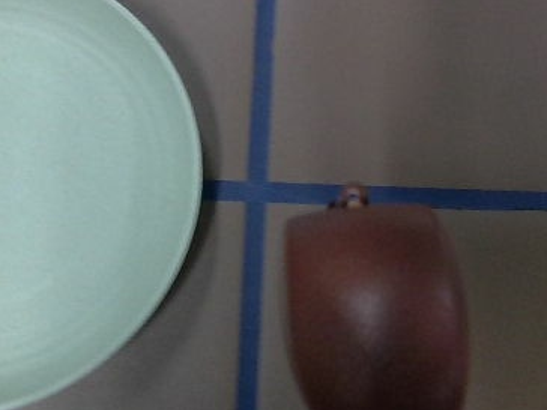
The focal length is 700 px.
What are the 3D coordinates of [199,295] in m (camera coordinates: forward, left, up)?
(0.320, 0.033, -0.041)

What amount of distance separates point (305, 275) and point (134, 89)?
209mm

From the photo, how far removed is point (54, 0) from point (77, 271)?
12.3 cm

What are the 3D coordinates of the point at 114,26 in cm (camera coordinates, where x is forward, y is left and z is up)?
(32.1, 7.3, 8.2)

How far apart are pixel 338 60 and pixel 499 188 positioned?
0.099 m

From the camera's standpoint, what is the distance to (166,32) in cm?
33.1

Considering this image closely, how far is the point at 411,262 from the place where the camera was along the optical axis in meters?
0.135

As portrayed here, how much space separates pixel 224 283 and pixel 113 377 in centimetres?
6.3

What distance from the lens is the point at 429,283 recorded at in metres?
0.133

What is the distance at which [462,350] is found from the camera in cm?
13.3

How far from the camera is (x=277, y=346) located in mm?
318

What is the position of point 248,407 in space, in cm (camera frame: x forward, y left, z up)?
(31.7, 1.1, -9.0)

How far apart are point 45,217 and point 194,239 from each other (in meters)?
0.067

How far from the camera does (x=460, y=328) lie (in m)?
0.133

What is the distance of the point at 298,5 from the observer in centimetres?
33.3

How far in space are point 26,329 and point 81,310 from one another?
0.025m

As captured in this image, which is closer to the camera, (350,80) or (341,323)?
(341,323)

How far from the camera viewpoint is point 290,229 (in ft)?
0.503

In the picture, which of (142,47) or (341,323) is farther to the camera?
(142,47)

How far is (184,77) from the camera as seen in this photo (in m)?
0.329
